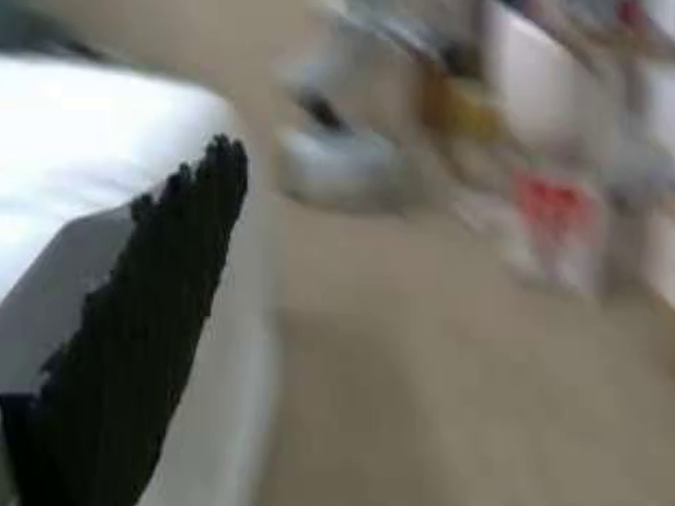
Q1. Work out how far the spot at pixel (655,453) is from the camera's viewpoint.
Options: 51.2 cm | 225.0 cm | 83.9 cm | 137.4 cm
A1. 137.4 cm

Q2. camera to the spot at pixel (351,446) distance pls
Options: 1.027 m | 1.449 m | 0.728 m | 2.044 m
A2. 1.449 m

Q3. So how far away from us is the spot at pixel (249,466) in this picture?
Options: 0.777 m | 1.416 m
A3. 1.416 m

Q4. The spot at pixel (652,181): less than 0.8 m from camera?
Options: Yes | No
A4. No

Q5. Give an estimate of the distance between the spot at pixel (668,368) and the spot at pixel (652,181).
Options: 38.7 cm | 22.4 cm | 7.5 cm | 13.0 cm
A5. 38.7 cm

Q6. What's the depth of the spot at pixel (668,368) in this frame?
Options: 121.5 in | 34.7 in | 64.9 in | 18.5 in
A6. 64.9 in

